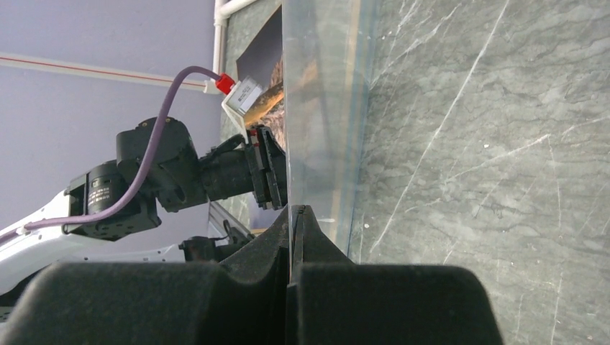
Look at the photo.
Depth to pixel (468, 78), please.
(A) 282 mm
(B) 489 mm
A
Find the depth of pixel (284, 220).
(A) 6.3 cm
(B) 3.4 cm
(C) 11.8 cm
C
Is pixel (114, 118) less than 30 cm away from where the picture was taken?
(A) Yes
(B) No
B
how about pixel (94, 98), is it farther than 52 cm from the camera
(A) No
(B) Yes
B
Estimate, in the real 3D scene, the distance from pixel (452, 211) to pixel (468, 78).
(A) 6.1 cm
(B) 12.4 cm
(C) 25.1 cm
B
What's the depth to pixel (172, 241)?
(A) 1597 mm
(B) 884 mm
B
